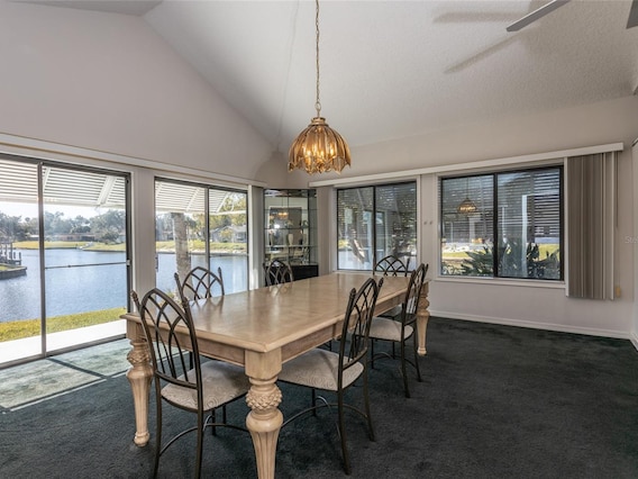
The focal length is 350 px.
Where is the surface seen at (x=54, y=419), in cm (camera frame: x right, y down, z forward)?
(-174, 118, 223)

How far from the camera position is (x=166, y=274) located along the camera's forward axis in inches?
184

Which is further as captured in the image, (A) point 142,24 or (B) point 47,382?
(A) point 142,24

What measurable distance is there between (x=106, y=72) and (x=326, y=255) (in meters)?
4.00

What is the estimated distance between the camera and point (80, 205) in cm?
376

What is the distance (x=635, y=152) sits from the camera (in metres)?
3.83

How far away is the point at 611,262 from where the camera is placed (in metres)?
4.01

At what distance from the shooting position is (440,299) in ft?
16.9

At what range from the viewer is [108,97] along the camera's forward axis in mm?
3693

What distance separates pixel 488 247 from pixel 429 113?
2.00m

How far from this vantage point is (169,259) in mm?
4688

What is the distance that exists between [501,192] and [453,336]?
2085 mm

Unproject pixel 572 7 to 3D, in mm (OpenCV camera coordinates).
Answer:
(2159, -1983, 3080)

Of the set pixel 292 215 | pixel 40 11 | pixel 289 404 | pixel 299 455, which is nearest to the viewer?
pixel 299 455

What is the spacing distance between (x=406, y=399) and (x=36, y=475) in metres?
2.23

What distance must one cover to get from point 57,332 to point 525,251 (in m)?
5.61

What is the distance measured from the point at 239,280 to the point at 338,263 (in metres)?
1.72

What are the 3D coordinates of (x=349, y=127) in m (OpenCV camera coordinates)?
(0.46, -1.69, 5.31)

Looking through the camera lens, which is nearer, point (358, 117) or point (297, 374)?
point (297, 374)

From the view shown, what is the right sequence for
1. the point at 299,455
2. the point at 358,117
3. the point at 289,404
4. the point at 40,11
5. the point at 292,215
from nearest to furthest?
the point at 299,455 → the point at 289,404 → the point at 40,11 → the point at 358,117 → the point at 292,215

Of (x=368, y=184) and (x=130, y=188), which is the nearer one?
(x=130, y=188)

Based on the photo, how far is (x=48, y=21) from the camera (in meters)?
3.17

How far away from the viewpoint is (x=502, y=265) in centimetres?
483
